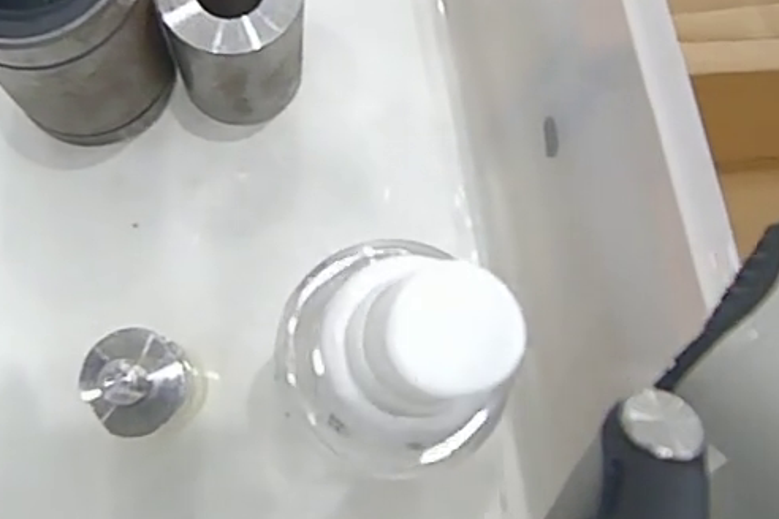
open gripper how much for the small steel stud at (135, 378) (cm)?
about 2.5 cm

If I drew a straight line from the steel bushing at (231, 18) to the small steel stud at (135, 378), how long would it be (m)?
about 0.100 m

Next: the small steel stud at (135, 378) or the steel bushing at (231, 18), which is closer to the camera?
the small steel stud

